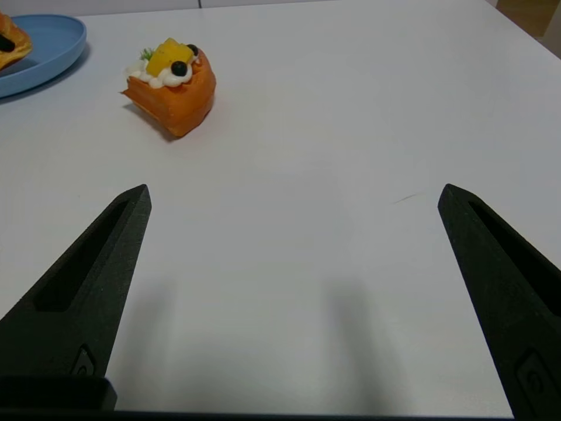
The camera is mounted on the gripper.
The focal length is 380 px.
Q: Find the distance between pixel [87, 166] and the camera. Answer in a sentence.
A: Pixel [87, 166] sits 29.8 cm from the camera.
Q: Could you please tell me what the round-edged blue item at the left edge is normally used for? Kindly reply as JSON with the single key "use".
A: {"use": "holding or serving food"}
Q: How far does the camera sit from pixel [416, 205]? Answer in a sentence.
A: The distance from the camera to pixel [416, 205] is 26.4 cm.
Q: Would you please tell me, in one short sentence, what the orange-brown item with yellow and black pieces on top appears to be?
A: It appears to be a toy or replica pastry with cream-like and fruit-like toppings.
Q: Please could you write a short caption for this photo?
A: Gripper view of a white tabletop
